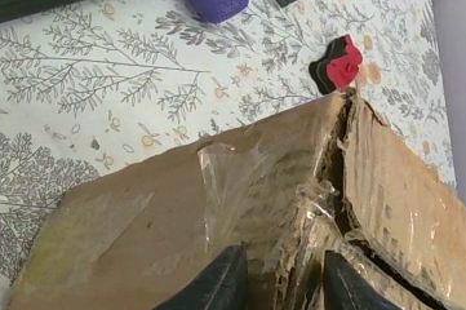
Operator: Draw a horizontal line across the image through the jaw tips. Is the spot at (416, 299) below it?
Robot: Yes.
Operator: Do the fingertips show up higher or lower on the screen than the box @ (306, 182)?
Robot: Lower.
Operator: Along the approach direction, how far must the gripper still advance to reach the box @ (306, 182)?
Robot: 1.7 centimeters.
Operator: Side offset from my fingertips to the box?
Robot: 0.6 centimeters right.
